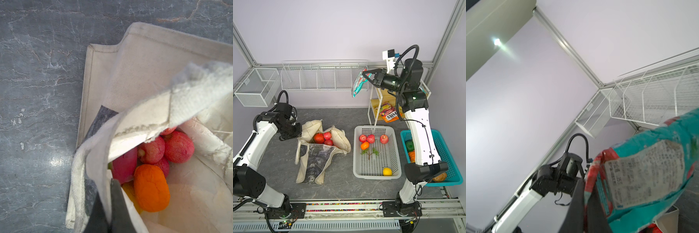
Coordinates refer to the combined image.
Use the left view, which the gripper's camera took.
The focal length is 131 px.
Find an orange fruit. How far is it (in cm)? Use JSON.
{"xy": [152, 187], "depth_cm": 21.3}
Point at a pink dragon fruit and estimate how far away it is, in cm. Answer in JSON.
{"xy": [124, 167], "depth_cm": 22.1}
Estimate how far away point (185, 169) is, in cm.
26.3
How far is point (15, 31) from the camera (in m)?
0.233
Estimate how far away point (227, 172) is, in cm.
23.9
